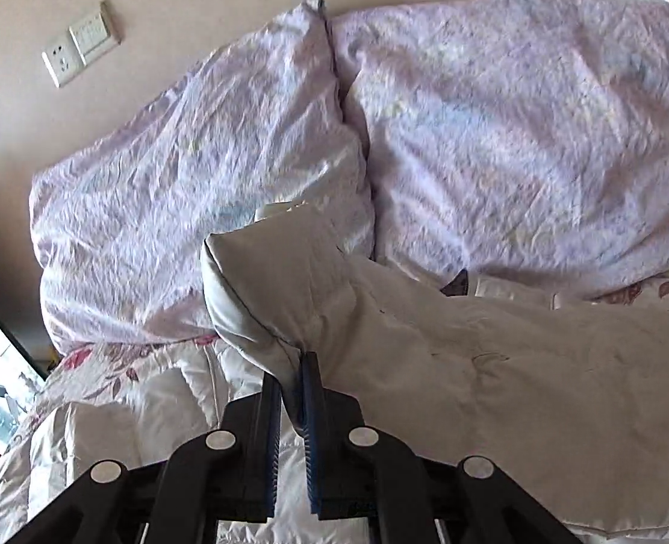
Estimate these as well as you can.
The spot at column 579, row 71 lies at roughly 27.0 cm from the camera.
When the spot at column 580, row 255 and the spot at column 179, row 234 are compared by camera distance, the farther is the spot at column 179, row 234.
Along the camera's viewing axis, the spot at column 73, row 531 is 4.5 cm out.
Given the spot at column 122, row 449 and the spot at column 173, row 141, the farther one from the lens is the spot at column 173, row 141.
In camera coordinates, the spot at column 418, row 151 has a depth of 35.8 cm.
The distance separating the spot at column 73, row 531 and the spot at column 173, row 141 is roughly 43.4 cm.
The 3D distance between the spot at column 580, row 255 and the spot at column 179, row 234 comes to 46.1 cm.
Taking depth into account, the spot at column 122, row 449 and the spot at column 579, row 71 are 60.3 cm apart.
